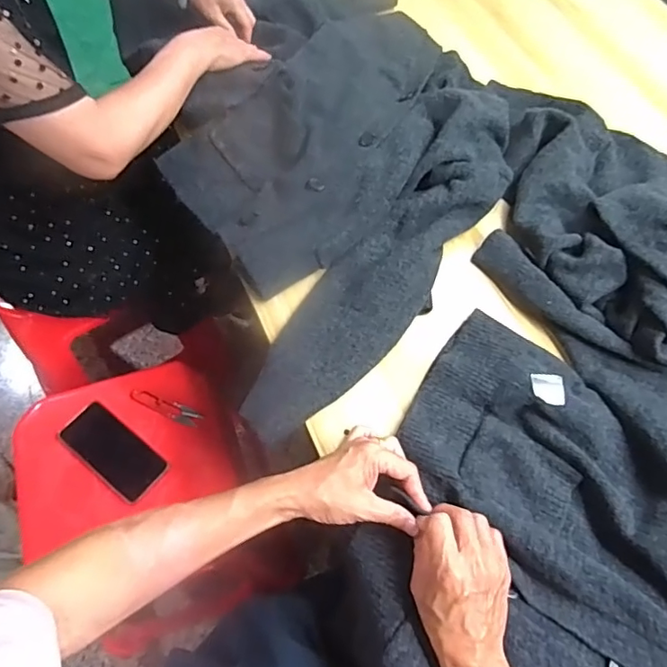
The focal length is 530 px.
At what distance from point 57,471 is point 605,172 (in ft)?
3.04

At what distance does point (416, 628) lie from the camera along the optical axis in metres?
0.49

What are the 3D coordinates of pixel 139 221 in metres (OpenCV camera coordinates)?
(-0.312, -0.180, 0.859)

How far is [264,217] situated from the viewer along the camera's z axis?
0.68 m

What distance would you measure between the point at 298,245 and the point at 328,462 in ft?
0.95

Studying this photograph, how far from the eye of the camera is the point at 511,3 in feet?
3.27

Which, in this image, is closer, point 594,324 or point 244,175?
point 594,324

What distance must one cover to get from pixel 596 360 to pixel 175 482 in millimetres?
593

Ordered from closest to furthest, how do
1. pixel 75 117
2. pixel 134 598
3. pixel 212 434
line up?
pixel 134 598
pixel 75 117
pixel 212 434

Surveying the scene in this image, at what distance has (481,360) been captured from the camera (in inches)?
25.02

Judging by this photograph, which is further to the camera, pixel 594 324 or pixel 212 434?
pixel 212 434

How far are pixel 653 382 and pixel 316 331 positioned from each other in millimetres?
392

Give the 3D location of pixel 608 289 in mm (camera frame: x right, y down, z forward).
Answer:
(332, -54, 646)

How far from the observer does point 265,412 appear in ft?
1.98

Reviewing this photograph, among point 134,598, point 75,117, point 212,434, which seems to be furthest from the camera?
point 212,434

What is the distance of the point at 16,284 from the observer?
2.650ft

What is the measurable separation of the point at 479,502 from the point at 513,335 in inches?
8.11

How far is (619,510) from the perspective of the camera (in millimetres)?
538

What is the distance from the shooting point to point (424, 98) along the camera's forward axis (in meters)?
0.77

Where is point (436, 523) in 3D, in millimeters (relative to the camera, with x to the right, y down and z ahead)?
(95, 176, 494)

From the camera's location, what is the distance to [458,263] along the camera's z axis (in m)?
0.73

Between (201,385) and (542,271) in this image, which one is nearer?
(542,271)

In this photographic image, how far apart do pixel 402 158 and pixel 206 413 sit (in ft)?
1.57
